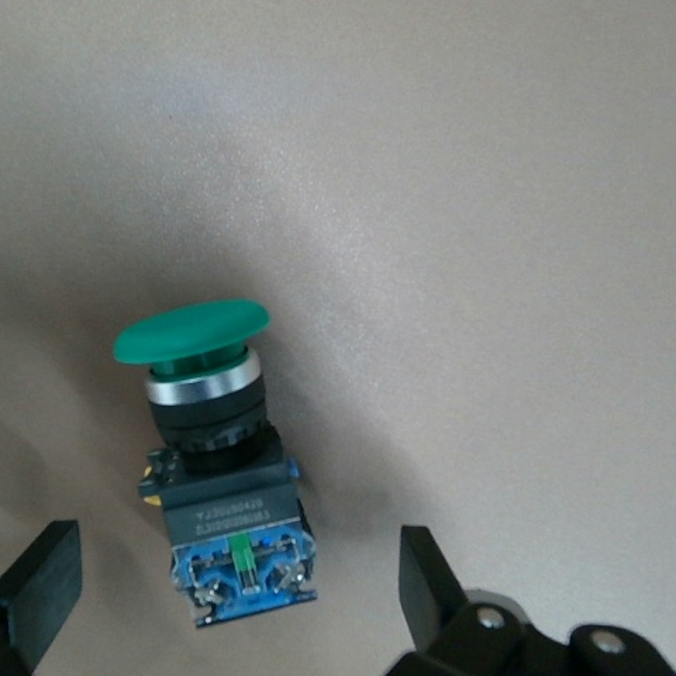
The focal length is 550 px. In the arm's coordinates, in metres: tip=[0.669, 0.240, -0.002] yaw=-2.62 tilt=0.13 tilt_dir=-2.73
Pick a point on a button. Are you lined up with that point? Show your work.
Button: at (202, 423)
Where the gripper would land: (245, 538)
Error right in the image ≈ -0.011 m
Error up in the image ≈ 0.045 m
Image right, in the arm's axes = (cos(yaw), sin(yaw)) = (cos(-2.62), sin(-2.62)) = (-0.867, -0.498)
Image up, in the arm's axes = (-sin(yaw), cos(yaw)) = (0.498, -0.867)
Move = error right × image right + error up × image up = -0.011 × (-0.867, -0.498) + 0.045 × (0.498, -0.867) = (0.032, -0.034) m
Target = tip + move = (0.669, 0.240) + (0.032, -0.034) = (0.701, 0.206) m
Length of the move = √(0.032² + (-0.034)²) = 0.047 m
Lined up (within 0.02 m)? 0.047 ≥ 0.02, so no
